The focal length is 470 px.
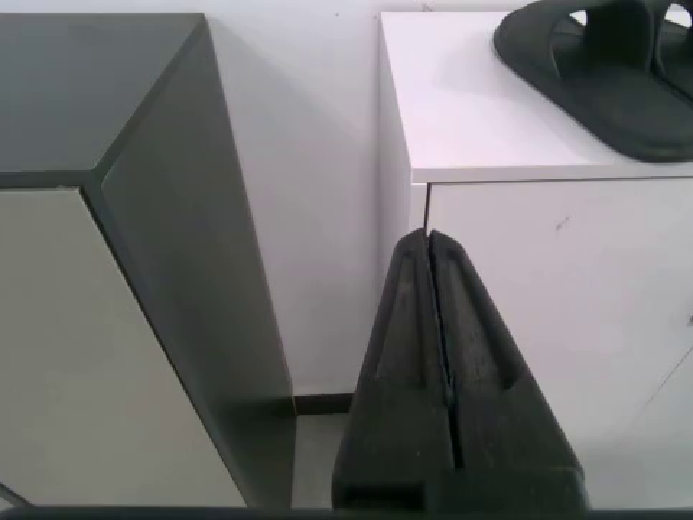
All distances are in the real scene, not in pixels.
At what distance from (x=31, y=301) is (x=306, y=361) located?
21.71 inches

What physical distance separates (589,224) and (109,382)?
1.145 ft

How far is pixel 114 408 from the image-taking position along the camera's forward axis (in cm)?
37.5

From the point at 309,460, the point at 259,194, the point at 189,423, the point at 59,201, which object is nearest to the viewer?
the point at 59,201

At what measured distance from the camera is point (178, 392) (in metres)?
0.361

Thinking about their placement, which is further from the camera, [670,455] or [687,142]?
[670,455]

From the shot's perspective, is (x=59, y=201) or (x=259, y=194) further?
(x=259, y=194)

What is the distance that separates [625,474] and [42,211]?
2.084 ft

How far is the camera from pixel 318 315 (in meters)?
0.730

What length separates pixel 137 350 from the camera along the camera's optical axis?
1.073ft

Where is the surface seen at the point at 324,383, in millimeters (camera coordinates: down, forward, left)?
(223, 858, 38)

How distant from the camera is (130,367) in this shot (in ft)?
1.118

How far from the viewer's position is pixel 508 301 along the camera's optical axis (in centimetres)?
33.9

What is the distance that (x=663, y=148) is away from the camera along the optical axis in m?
0.262

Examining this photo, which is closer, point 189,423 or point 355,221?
point 189,423

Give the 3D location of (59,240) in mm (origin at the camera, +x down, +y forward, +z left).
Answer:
(-10, 264, 151)

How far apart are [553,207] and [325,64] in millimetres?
298

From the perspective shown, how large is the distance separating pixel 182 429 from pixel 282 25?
14.82 inches

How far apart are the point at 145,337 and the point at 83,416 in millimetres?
123

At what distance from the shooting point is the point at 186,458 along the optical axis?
438 mm

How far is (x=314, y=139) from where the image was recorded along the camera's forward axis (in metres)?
0.536

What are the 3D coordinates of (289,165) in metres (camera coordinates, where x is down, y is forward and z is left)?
(-0.110, 0.558, 0.065)

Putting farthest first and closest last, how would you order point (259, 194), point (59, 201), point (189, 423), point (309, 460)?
point (309, 460) → point (259, 194) → point (189, 423) → point (59, 201)
